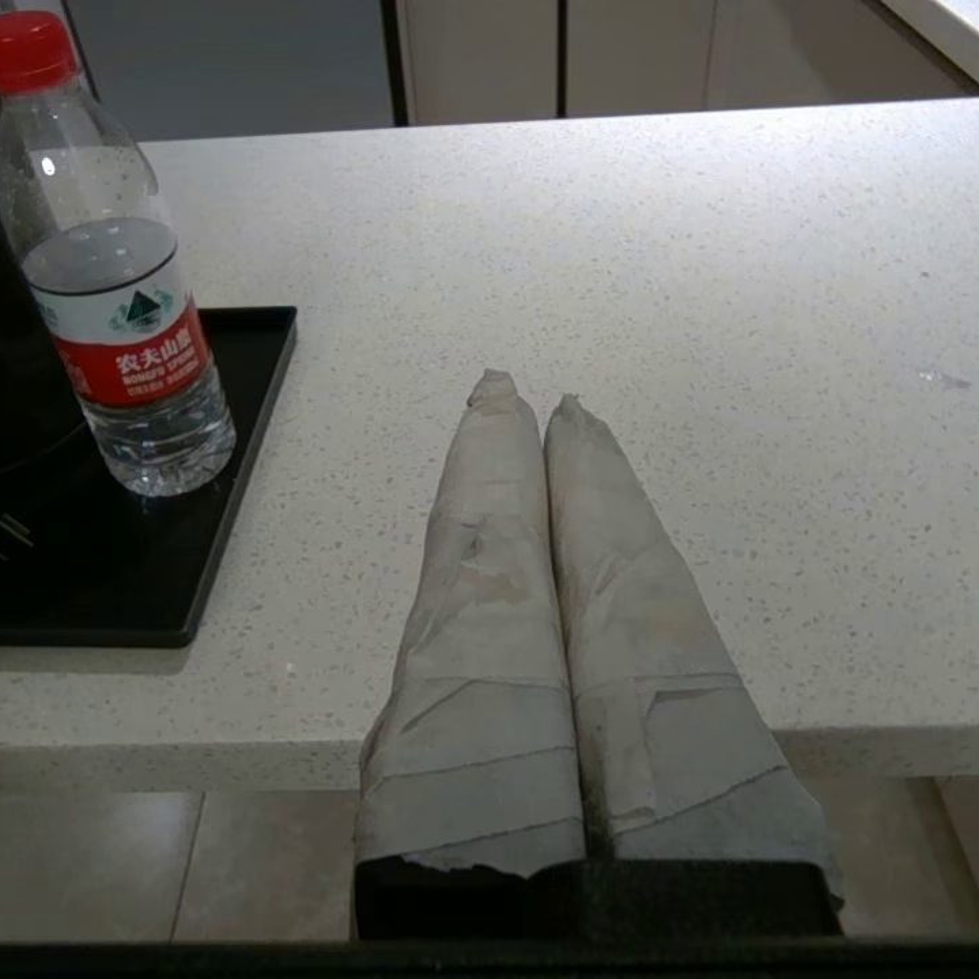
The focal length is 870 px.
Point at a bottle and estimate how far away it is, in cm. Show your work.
Location: (76, 185)
Opposite edges: (24, 276), (168, 227)
Apparent span = √((168 − 24)² + (276 − 227)²) = 152 px
Physical span ≈ 6.1 cm
Distance = focal length × physical span / apparent span = 870 × 6.1 / 152 = 34.9 cm
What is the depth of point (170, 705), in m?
0.34
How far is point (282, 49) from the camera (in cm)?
162.3
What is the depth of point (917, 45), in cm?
99.0
